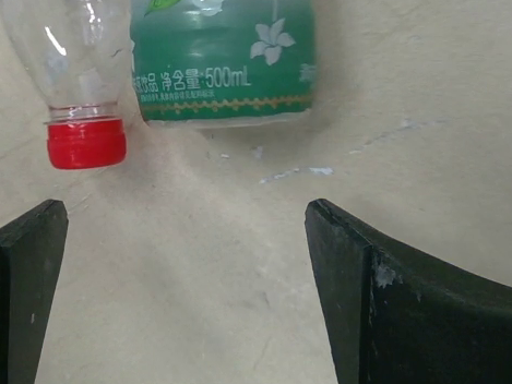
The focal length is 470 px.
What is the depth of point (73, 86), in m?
0.18
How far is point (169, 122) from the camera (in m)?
0.15
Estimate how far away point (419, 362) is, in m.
0.08
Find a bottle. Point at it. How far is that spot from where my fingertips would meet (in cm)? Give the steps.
Where the fingertips would meet: at (185, 208), depth ≈ 15.0 cm
Bottle: at (221, 28), depth ≈ 13.6 cm
Ahead = object depth - fingertip depth = 13.6 - 15.0 = -1.4 cm
Right of the fingertips ≈ 1.0 cm
Down from the fingertips ≈ -5.3 cm
Straight-line distance = √(ahead² + right² + down²) = √((-1.4)² + 1.0² + (-5.3)²) = 5.6 cm
